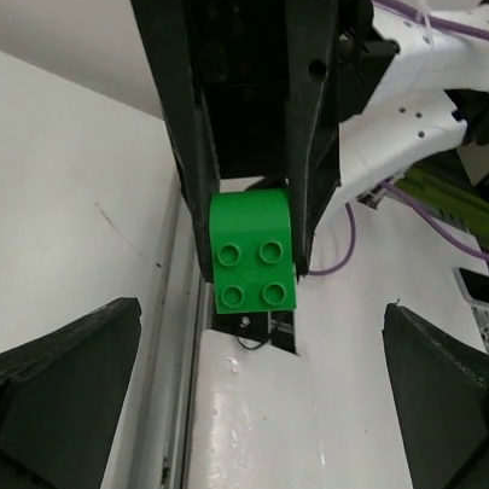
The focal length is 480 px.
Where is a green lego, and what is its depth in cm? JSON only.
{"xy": [255, 280], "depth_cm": 18.3}
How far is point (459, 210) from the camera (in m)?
3.05
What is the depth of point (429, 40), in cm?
36.3
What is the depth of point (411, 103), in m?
0.49
